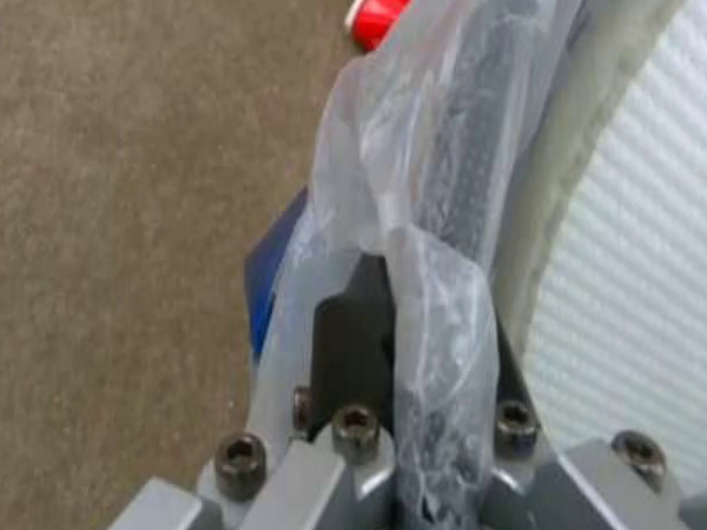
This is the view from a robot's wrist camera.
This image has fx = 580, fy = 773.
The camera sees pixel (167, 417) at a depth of 35.2 centimetres.
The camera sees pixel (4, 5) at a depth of 38.7 centimetres.
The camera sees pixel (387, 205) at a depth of 11.9 centimetres.
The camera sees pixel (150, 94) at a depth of 40.6 centimetres.
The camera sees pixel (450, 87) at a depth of 11.4 centimetres.
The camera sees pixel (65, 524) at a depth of 31.7 centimetres.
